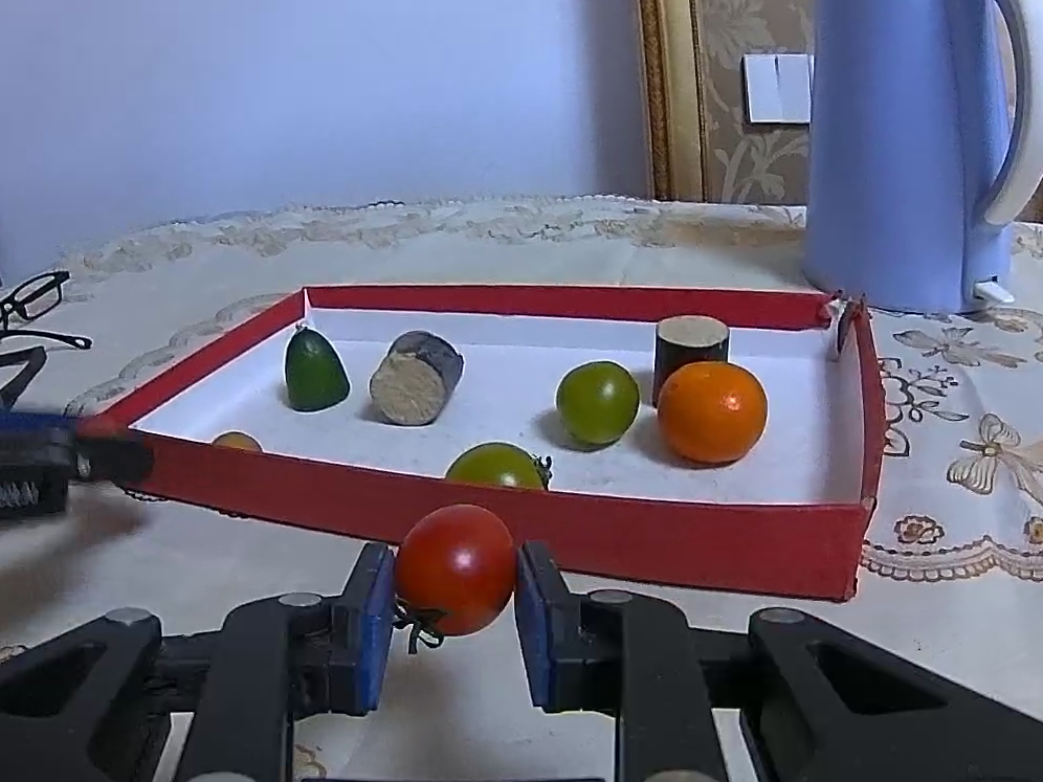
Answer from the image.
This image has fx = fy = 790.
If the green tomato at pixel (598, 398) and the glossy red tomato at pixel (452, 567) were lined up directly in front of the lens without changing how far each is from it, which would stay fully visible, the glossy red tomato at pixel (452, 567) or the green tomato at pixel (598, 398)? The glossy red tomato
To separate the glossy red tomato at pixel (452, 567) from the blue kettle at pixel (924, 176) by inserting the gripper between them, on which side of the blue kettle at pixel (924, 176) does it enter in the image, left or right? Left
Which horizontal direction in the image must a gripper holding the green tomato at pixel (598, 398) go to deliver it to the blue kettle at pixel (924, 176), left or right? Right
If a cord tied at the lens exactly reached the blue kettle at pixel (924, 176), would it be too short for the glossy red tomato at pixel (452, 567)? No
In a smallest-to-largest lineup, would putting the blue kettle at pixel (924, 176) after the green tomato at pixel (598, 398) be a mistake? No
